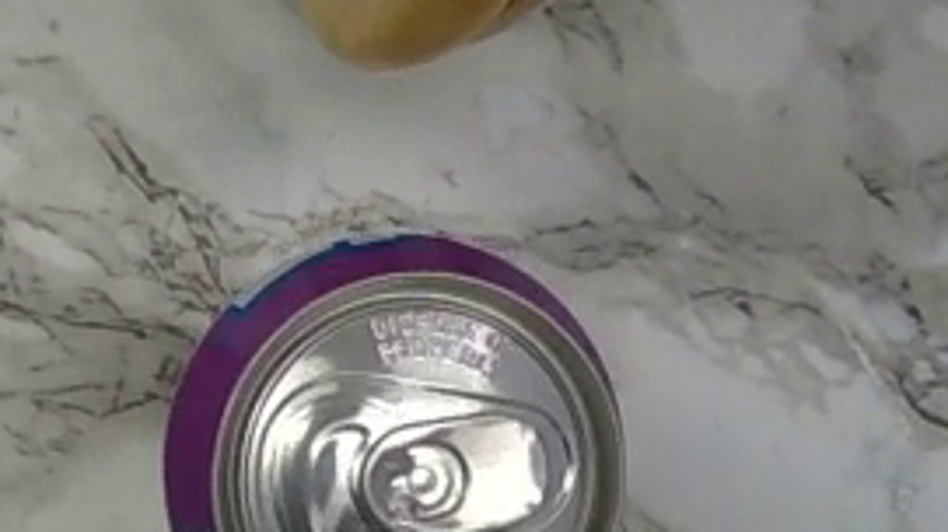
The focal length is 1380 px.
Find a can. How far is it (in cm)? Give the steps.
Pixel: (397, 432)
Opposite edges: (166, 467), (620, 467)
Span in pixels = 620 - 166 = 454 px
Physical span ≈ 6.1 cm
Depth = focal length * physical span / span in pixels = 1380 * 6.1 / 454 = 18.5 cm
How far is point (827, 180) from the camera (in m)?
0.304
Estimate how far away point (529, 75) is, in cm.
29.2
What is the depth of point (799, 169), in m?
0.302
